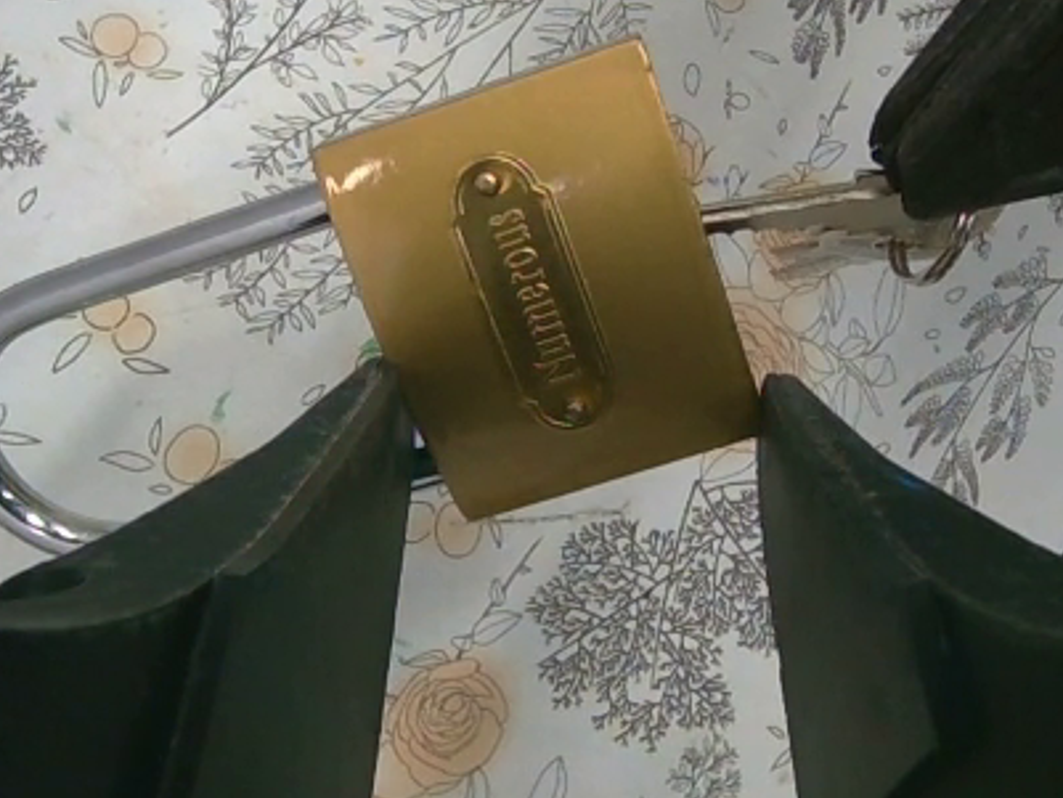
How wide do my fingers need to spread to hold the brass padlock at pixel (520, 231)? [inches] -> 1.7 inches
